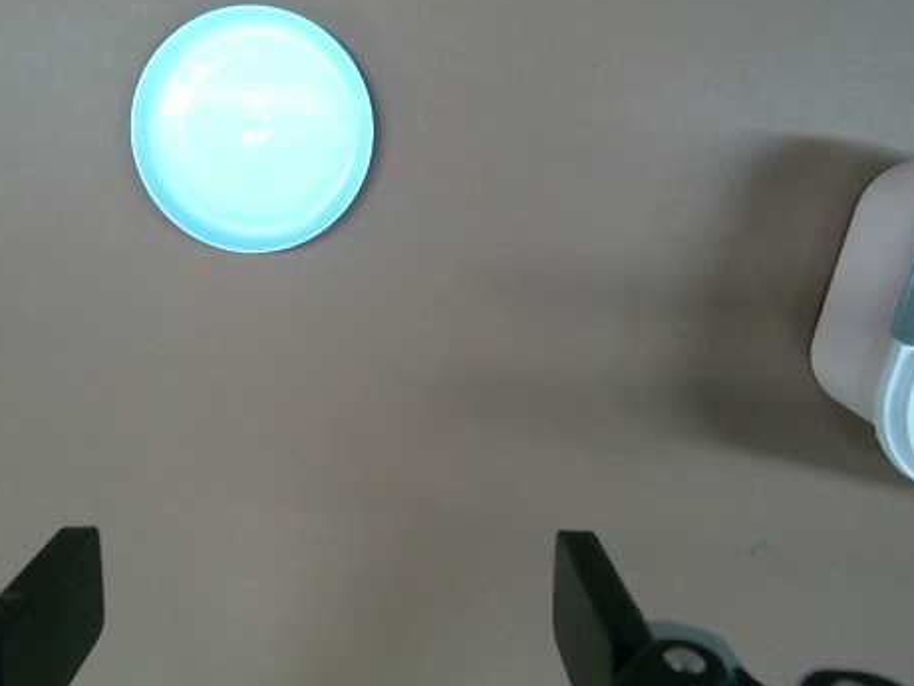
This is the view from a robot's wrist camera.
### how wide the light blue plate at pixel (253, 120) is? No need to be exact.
18cm, roughly.

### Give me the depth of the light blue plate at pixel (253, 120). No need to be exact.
59cm from the camera.

